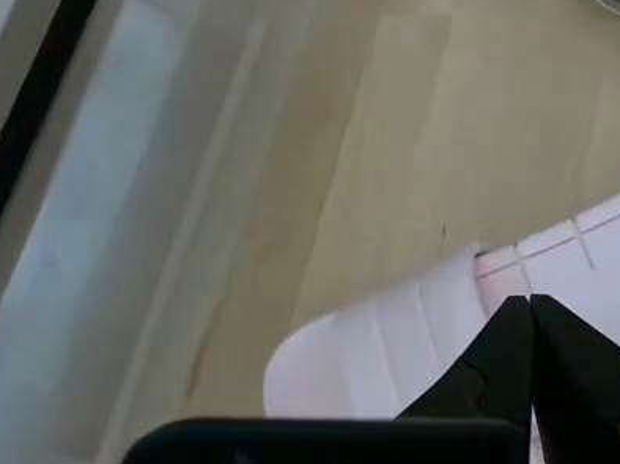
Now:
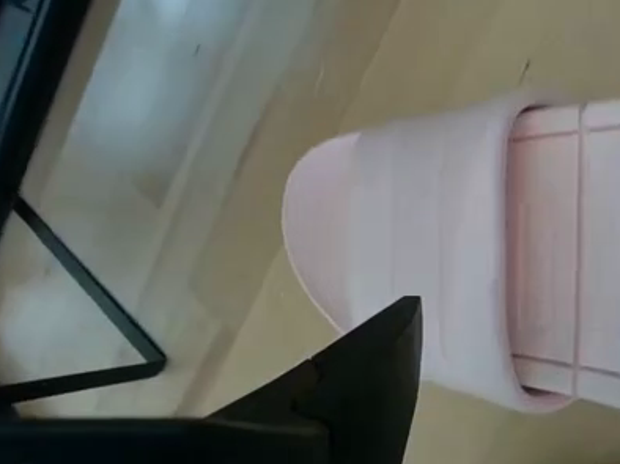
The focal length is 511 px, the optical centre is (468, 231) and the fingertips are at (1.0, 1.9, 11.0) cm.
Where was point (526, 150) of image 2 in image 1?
[488, 281]
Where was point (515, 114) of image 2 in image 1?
[473, 260]
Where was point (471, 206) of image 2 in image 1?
[465, 332]
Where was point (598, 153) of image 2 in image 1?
[536, 270]
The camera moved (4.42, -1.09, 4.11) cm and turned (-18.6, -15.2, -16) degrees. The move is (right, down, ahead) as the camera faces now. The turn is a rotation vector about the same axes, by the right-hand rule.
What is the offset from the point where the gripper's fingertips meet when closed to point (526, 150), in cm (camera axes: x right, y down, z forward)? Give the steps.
Same point in image 1: (488, 281)
Lens distortion: small
With the camera's turn undone = (488, 281) rotated by (18.6, 15.2, 16) degrees = (638, 137)
Parallax in x = 638 - 526 = 112 px
Pixels from centre = 638 - 468 = 170 px
Depth = (focal length · move right - pixels from centre · move ahead) / parallax = (511 · 4.42 - 170 · 4.11) / 112 = (2258.62 - 698.7) / 112 = 1559.92 / 112 = 13.9 cm
Right of the camera = (x - centre x) · depth / focal length = (526 - 468) · 13.9 / 511 = 1.6 cm
Down from the camera = (y - centre y) · depth / focal length = (150 - 231) · 13.9 / 511 = -2.2 cm
Offset = (right, down, depth) - fingertips = (1.6, -2.2, 13.9) - (1.0, 1.9, 11.0) = (0.6, -4.1, 2.9) cm
Between the fingers? no
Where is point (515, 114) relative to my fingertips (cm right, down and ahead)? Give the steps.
Same point in image 1: (473, 260)
Lens distortion: small
With the camera's turn undone = (473, 260) rotated by (18.6, 15.2, 16) degrees = (630, 110)
Parallax in x = 630 - 515 = 115 px
Pixels from centre = 630 - 468 = 162 px
Depth = (focal length · move right - pixels from centre · move ahead) / parallax = (511 · 4.42 - 162 · 4.11) / 115 = (2258.62 - 665.82) / 115 = 1592.8 / 115 = 13.9 cm
Right of the camera = (x - centre x) · depth / focal length = (515 - 468) · 13.9 / 511 = 1.3 cm
Down from the camera = (y - centre y) · depth / focal length = (114 - 231) · 13.9 / 511 = -3.2 cm
Offset = (right, down, depth) - fingertips = (1.3, -3.2, 13.9) - (1.0, 1.9, 11.0) = (0.3, -5.1, 2.9) cm
Between the fingers? no
